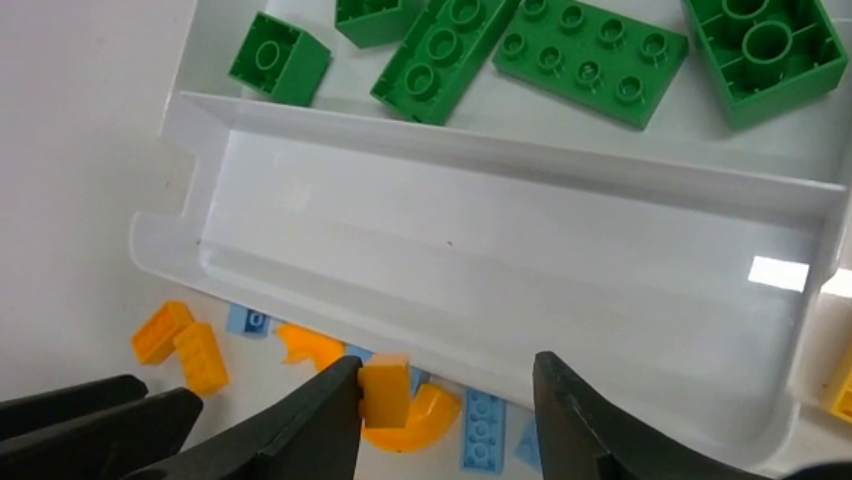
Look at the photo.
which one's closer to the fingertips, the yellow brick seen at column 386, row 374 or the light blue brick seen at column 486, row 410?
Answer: yellow brick
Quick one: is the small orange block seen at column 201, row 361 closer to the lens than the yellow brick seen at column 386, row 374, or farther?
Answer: farther
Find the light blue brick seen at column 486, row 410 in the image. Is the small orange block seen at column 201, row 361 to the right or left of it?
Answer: left
